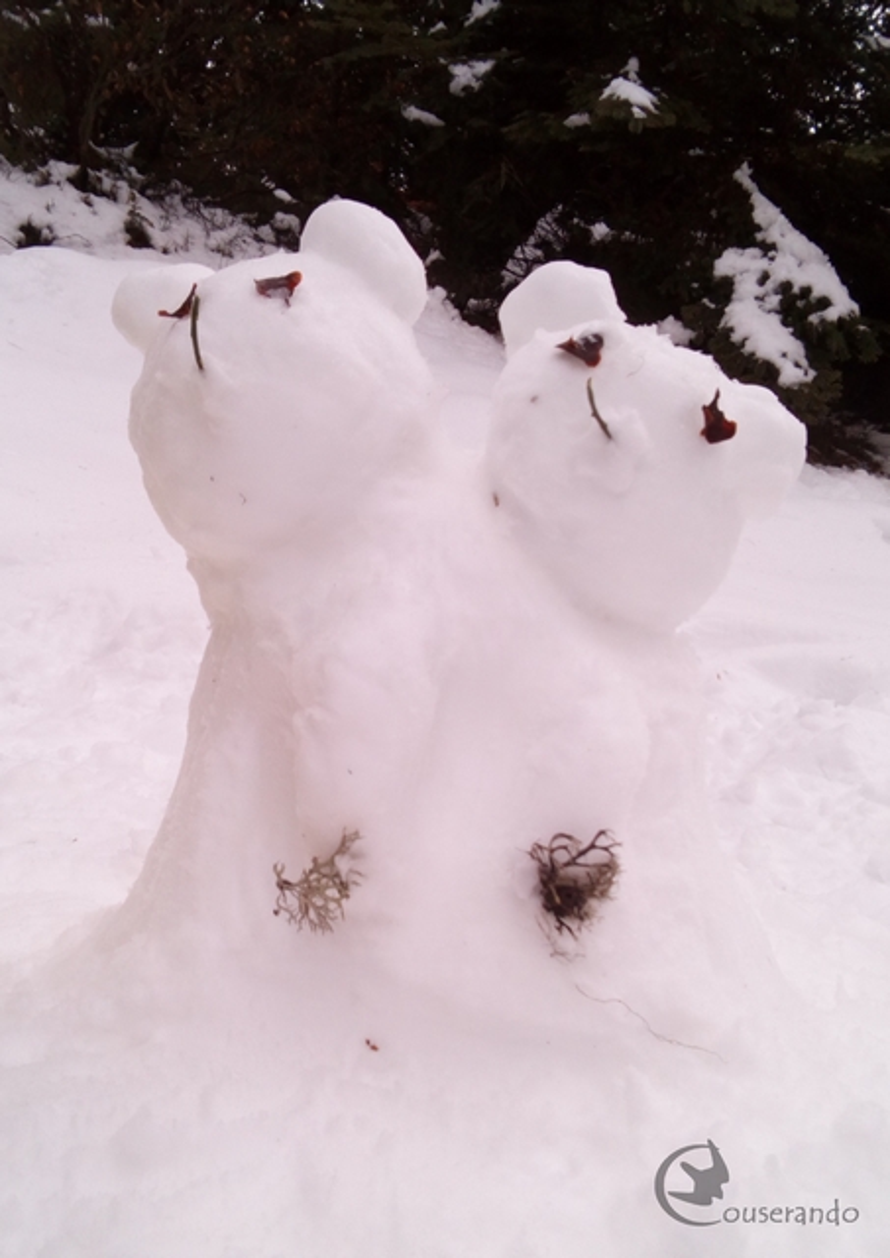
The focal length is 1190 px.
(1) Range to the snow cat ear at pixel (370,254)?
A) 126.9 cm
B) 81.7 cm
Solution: B)
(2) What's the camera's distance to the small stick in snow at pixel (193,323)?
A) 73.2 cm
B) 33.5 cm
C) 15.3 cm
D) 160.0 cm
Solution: A)
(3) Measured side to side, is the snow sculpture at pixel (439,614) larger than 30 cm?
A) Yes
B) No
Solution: A)
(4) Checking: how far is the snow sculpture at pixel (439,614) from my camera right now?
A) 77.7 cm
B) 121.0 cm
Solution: A)
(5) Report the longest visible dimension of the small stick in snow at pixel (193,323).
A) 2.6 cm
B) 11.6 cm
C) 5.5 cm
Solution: C)
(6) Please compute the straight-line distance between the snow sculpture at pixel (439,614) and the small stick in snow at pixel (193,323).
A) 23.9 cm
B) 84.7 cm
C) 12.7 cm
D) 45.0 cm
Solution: A)
